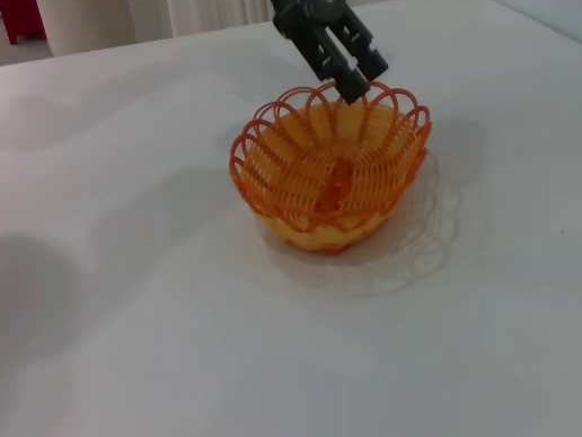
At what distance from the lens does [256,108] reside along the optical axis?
0.60 metres

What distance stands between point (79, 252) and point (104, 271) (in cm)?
3.0

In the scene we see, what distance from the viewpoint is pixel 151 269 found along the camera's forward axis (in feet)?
1.37

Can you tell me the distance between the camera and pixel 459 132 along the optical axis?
1.747 feet

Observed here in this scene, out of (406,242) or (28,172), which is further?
(28,172)

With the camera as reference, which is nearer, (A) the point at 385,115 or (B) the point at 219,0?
(A) the point at 385,115

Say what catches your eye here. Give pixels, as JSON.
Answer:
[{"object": "basket", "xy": [326, 174]}]

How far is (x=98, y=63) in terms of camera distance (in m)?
0.72

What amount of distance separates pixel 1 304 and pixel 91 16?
1.68 meters

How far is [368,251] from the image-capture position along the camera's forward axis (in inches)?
16.34

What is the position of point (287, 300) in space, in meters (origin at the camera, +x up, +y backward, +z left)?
(-0.046, -0.383, 0.002)

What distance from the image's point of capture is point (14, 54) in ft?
8.06

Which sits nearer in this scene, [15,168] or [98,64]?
[15,168]

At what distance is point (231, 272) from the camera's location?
408 mm

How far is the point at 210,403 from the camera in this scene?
32.6 centimetres

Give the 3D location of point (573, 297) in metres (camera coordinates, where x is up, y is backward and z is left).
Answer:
(-0.042, -0.367, -0.152)

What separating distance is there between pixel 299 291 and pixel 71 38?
179.8cm

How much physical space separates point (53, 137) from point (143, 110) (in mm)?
80
